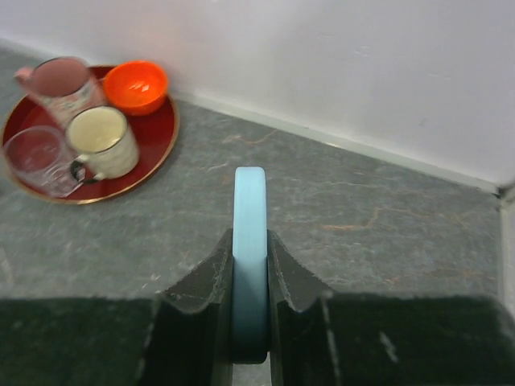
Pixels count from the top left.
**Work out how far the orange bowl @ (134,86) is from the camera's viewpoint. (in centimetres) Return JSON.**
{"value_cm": 58}

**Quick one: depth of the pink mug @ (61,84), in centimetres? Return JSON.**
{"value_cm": 47}

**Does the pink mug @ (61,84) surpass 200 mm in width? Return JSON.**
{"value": false}

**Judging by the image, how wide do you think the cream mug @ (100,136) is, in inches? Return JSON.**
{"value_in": 3}

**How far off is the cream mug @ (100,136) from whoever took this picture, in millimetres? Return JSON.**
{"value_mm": 479}

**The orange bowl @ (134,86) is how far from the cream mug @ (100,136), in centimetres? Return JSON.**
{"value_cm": 15}

